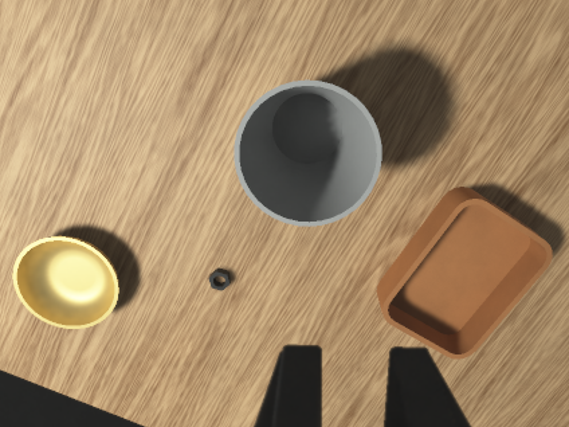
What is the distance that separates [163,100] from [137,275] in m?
0.150

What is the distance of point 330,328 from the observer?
0.440 m

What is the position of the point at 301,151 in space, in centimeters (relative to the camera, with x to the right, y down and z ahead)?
(1.3, -4.8, 38.6)

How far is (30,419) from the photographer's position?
2.125 feet

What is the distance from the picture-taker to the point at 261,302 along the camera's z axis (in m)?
0.435

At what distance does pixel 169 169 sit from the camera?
0.399 meters

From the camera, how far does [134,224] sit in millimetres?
415

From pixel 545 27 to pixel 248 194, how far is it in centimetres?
25.3

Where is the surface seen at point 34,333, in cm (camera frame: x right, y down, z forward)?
(-22.0, 10.7, 45.2)

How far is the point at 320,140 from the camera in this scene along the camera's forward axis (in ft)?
1.256

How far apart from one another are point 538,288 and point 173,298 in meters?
0.321

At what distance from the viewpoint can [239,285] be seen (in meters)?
0.430

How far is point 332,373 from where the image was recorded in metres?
0.456
